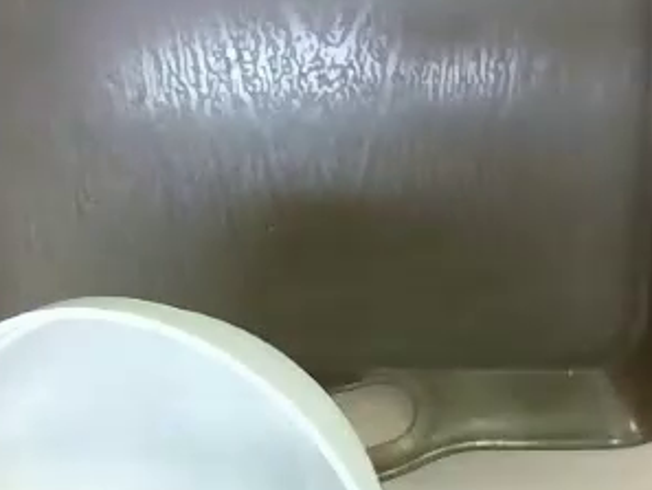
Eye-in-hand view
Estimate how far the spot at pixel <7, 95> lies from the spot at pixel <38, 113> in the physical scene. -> ~1.4 centimeters
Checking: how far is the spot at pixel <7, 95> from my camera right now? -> ~27.6 centimeters
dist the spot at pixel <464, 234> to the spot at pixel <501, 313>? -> ~3.1 centimeters
